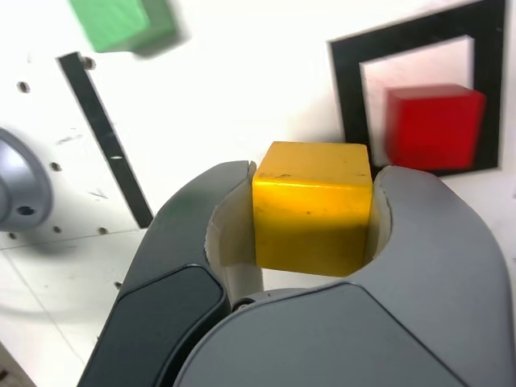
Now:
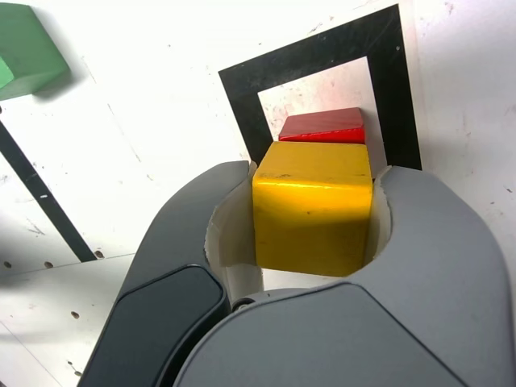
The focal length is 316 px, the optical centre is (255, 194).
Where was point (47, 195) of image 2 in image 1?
[121, 157]
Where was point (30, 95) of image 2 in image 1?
[128, 52]
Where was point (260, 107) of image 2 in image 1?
[359, 77]
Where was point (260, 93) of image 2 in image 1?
[361, 64]
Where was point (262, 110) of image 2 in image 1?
[361, 81]
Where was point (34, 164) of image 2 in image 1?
[114, 123]
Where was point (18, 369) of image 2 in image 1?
[40, 346]
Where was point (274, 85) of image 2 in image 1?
[376, 57]
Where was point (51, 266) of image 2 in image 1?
[105, 232]
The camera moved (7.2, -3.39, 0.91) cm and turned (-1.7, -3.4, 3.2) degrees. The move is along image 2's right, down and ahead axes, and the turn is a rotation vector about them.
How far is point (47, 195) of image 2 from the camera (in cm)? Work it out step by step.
Match in image 1: (121, 157)
Lens distortion: small
With the camera's turn undone = (121, 157) rotated by (1.7, 3.4, -3.2) degrees = (140, 155)
Shift in x = 140 − 47 = 93 px
Pixels from centre = 140 − 255 = -115 px
Depth = (focal length × move right − pixels from centre × move ahead) / shift = (316 × 7.2 − (-115) × 0.91) / 93 = (2275.2 − (-104.65)) / 93 = 2379.85 / 93 = 25.6 cm
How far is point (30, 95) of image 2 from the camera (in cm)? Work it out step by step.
Match in image 1: (128, 52)
Lens distortion: small
With the camera's turn undone = (128, 52) rotated by (1.7, 3.4, -3.2) degrees = (140, 51)
Shift in x = 140 − 30 = 110 px
Pixels from centre = 140 − 255 = -115 px
Depth = (focal length × move right − pixels from centre × move ahead) / shift = (316 × 7.2 − (-115) × 0.91) / 110 = (2275.2 − (-104.65)) / 110 = 2379.85 / 110 = 21.6 cm
